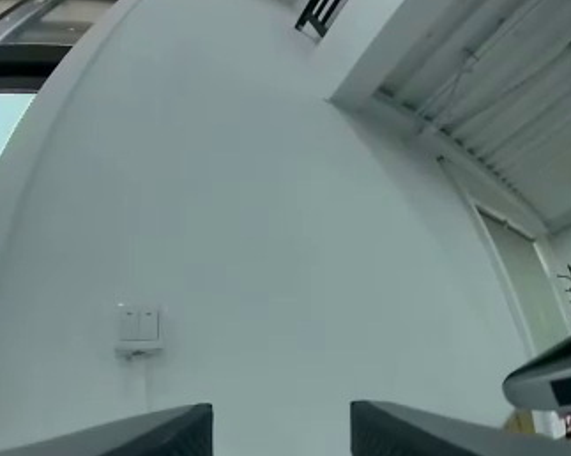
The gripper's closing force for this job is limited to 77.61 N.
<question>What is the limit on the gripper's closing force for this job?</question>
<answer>The closing force is limited to 77.61 N.</answer>
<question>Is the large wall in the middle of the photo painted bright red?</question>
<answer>No, the wall is white.</answer>
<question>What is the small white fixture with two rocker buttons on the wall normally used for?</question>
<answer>Turning lights on and off</answer>
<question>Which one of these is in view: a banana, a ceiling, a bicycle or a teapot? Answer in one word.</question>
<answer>Ceiling</answer>
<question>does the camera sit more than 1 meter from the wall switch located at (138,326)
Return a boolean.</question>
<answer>false</answer>
